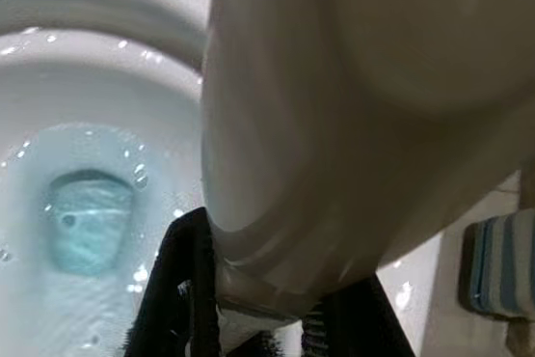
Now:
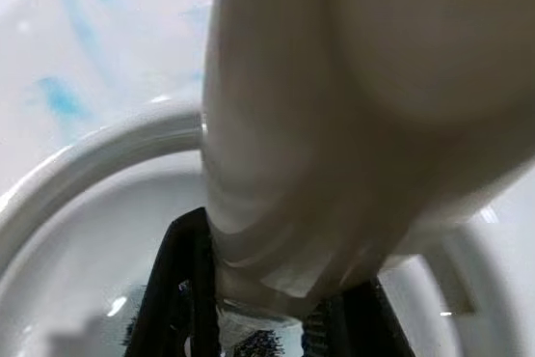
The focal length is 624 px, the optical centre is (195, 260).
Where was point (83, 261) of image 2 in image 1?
out of view
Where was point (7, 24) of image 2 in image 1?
out of view
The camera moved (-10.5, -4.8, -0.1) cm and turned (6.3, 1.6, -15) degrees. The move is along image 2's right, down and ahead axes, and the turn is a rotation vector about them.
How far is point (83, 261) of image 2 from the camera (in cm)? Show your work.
Match in image 1: out of view, so can't triangulate
Depth: about 37.4 cm
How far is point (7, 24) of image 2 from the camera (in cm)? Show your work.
Match in image 1: out of view, so can't triangulate
Depth: about 28.2 cm
